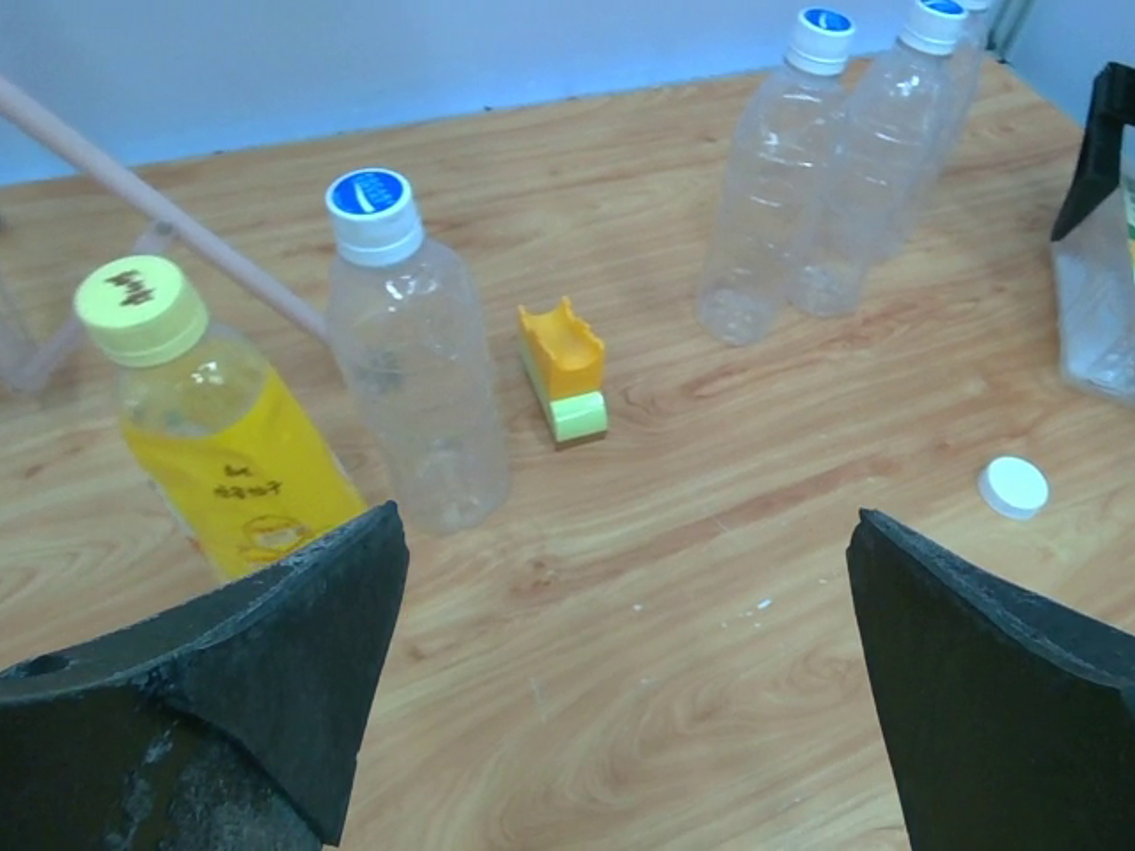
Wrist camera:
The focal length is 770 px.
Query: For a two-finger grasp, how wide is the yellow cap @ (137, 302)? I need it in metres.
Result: About 0.03 metres.
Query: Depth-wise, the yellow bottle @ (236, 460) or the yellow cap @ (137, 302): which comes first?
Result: The yellow cap.
